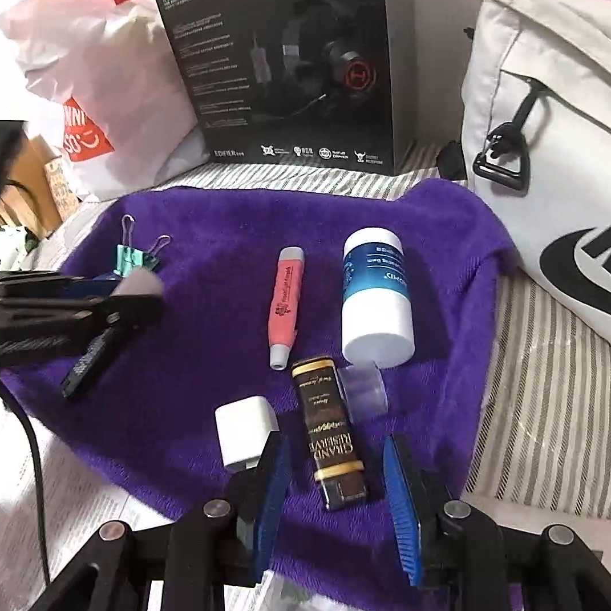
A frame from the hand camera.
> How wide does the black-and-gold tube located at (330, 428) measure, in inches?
0.8 in
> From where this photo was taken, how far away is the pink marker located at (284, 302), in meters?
0.203 m
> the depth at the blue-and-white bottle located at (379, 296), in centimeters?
16.9 cm
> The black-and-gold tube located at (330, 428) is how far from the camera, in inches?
6.4 in
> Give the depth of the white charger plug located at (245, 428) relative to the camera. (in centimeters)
15.1 cm
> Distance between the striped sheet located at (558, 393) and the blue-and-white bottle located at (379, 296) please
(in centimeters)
11.8 cm
